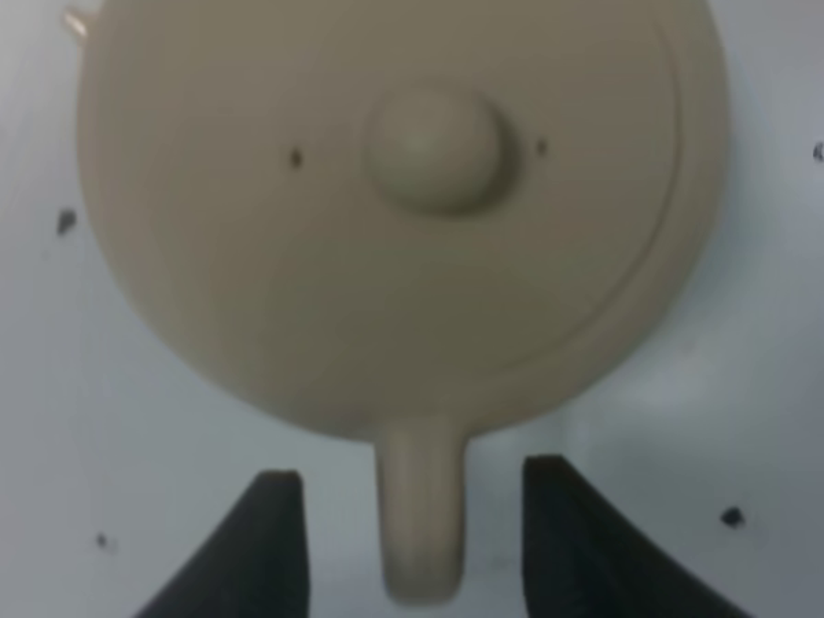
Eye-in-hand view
| in-plane offset from the tool axis to the rounded knob at column 434, row 154 | right: 0.003 meters; up: 0.050 meters |
| in-plane offset from the tool axis to the handle at column 419, row 453 | right: 0.002 meters; up: 0.008 meters |
